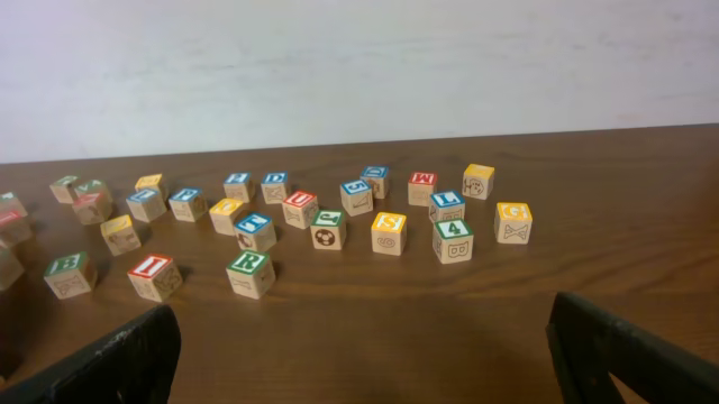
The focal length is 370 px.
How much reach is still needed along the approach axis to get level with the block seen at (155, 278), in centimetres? 19.5 centimetres
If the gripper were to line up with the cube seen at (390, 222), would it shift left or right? right
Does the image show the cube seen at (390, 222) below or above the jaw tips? above
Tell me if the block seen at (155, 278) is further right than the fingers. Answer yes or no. no
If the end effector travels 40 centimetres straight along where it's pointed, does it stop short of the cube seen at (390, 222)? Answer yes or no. no
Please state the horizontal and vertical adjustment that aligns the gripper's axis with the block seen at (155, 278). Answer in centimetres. left by 18.2 centimetres, then down by 13.0 centimetres
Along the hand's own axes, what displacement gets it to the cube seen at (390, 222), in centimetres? right by 3.2 centimetres, then down by 10.0 centimetres, then forward by 24.9 centimetres
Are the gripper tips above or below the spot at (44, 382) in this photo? above
